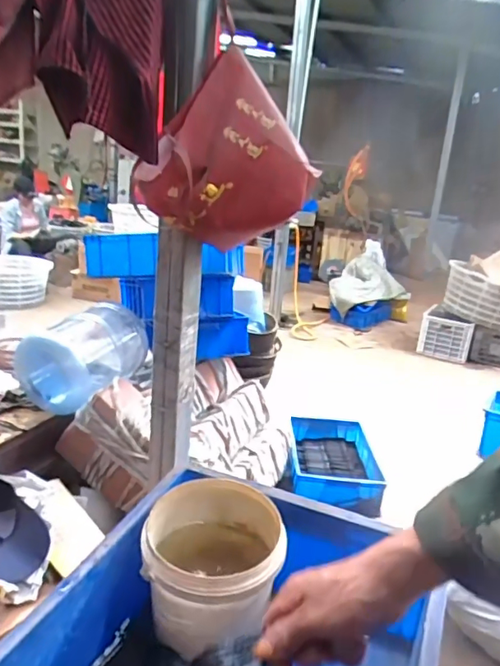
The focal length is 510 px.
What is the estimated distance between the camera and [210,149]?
42.12 inches

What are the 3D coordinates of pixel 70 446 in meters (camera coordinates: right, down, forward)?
(-0.574, 0.364, 1.643)

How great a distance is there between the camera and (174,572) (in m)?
0.516

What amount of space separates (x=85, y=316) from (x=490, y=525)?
4.807 feet

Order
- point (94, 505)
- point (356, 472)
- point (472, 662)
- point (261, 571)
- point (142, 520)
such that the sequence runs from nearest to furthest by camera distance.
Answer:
point (261, 571) → point (142, 520) → point (472, 662) → point (94, 505) → point (356, 472)

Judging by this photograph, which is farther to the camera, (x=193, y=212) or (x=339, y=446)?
(x=339, y=446)

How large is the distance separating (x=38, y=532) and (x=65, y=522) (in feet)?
0.239

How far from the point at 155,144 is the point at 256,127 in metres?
0.215

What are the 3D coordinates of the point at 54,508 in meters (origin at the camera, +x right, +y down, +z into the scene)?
(-0.497, 0.447, 1.310)

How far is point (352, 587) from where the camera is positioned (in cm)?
40.4

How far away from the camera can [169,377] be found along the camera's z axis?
1.302 metres

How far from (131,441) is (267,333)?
1.296 m

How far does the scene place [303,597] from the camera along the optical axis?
0.429 metres

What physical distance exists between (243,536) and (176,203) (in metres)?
0.688

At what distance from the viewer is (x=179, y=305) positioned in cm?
125.5

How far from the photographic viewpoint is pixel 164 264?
1202 millimetres

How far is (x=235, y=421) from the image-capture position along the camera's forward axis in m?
1.921

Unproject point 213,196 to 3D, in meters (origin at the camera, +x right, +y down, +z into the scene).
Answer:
(-0.076, -0.283, 1.071)

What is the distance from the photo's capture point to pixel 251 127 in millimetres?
1077

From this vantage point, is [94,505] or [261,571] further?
[94,505]

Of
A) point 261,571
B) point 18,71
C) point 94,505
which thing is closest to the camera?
point 261,571

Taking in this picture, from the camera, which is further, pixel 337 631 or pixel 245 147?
pixel 245 147

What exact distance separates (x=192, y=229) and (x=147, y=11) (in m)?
0.433
